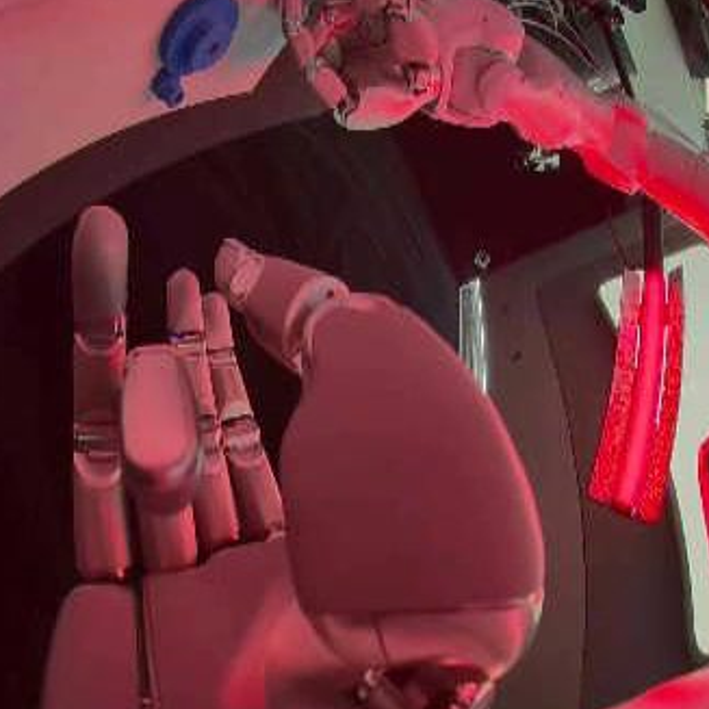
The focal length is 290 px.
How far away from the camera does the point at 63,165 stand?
5.06 inches

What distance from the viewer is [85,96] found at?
97 mm

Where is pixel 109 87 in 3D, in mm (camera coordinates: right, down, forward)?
(-144, -140, 110)

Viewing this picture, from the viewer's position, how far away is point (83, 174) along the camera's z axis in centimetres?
15.7

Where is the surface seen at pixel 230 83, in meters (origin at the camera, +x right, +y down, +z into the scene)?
(-0.114, -0.226, 0.232)

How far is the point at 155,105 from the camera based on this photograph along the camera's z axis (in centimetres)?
16.4

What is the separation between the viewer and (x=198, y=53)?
0.442ft

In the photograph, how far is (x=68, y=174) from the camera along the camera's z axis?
0.454 ft

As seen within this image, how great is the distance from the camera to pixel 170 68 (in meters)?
0.133

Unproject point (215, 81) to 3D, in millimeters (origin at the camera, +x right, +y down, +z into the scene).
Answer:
(-120, -211, 209)

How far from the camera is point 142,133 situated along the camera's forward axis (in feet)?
0.623

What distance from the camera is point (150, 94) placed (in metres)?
0.149
